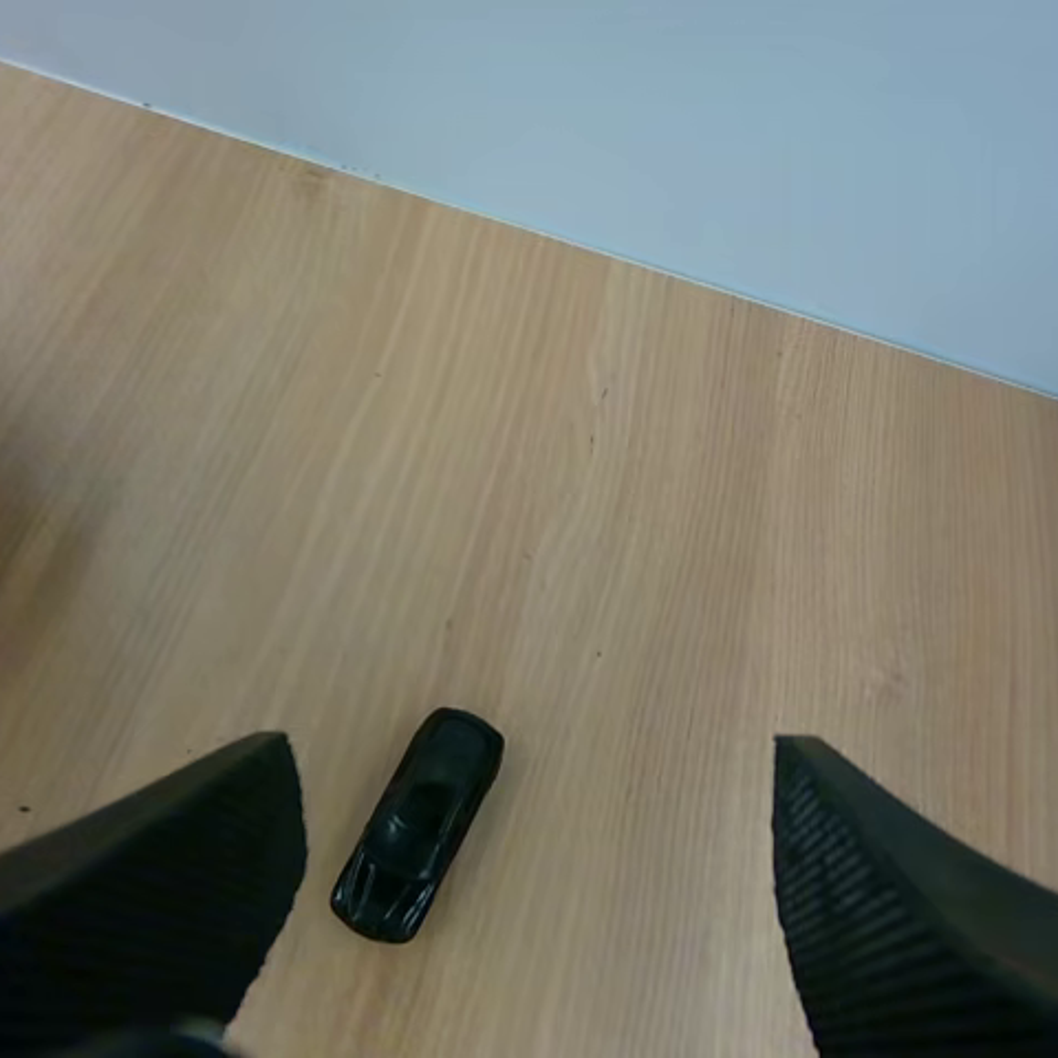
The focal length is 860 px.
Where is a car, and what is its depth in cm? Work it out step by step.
Location: (419, 821)
Edge pixels: (363, 935), (473, 715)
Size in the image = sqrt((473 - 363)^2 + (935 - 715)^2) = 246 px
True size: about 6.8 cm
Depth = focal length * true size / size in the image = 860 * 6.8 / 246 = 23.8 cm
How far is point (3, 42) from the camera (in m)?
0.341
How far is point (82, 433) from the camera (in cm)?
28.9
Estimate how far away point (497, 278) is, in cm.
36.1
